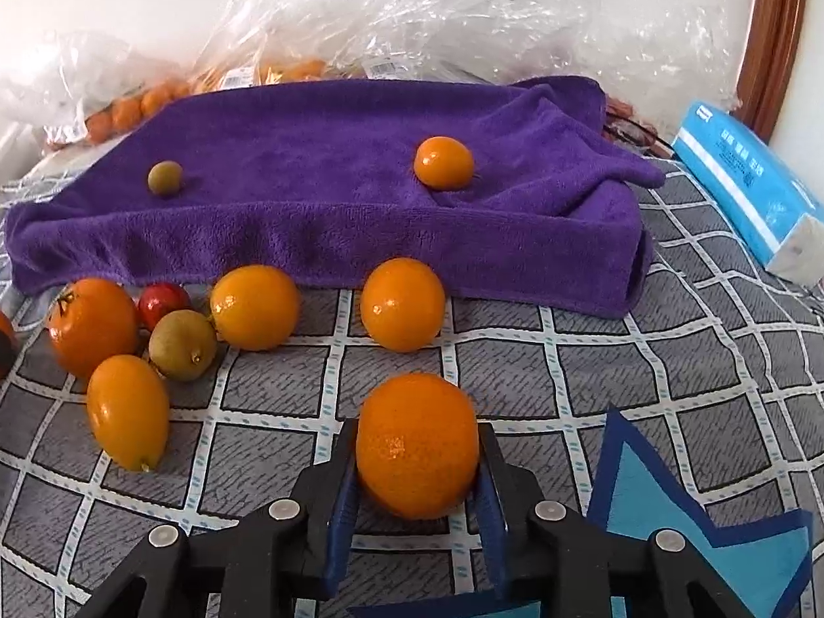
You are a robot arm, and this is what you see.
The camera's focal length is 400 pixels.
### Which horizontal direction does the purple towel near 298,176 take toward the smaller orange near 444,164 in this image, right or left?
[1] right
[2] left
[1] right

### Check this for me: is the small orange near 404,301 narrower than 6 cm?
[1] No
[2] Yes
[2] Yes

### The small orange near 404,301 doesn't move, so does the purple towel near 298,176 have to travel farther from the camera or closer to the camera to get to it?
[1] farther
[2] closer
[2] closer

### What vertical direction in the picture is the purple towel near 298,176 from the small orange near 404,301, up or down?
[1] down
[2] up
[2] up

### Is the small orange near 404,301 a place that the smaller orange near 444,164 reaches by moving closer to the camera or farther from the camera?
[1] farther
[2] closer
[2] closer

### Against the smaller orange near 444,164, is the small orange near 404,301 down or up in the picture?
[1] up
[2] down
[2] down

